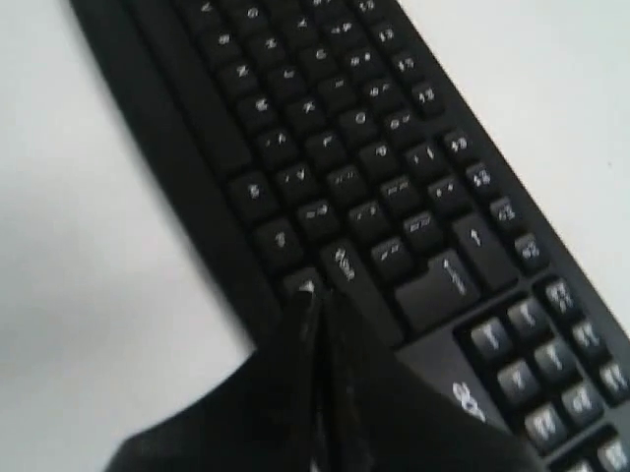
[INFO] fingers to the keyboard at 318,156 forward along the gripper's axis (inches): 4.1
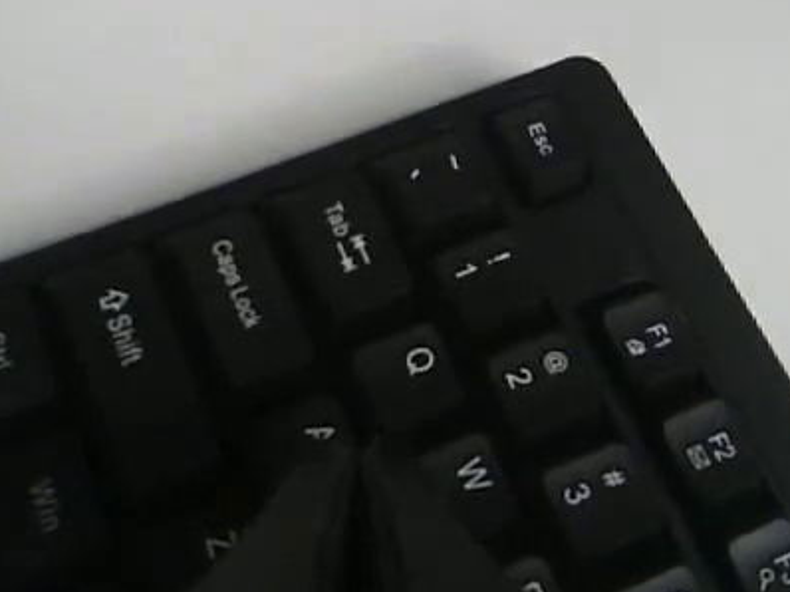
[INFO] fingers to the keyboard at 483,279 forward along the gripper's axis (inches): 1.8
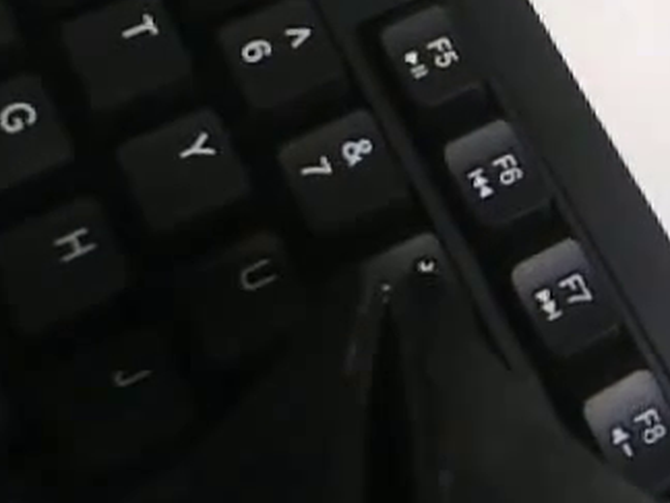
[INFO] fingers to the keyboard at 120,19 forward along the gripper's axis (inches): 1.4
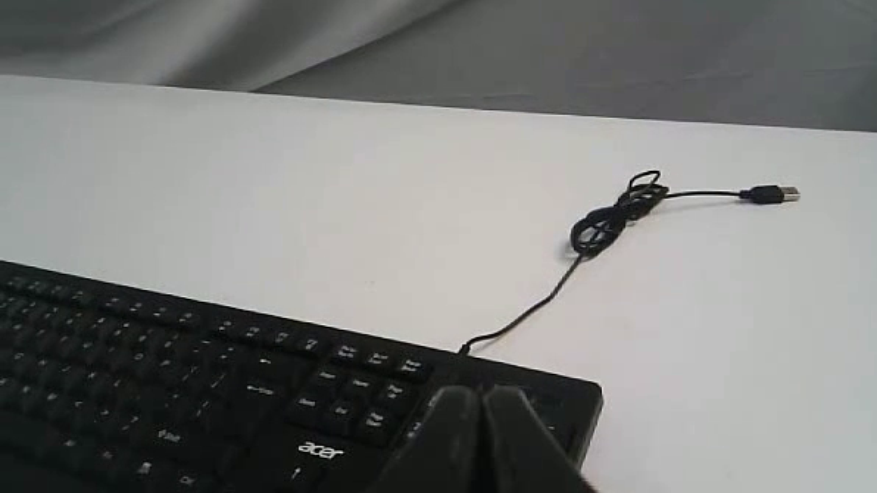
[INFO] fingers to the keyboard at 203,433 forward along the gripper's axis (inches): 7.9
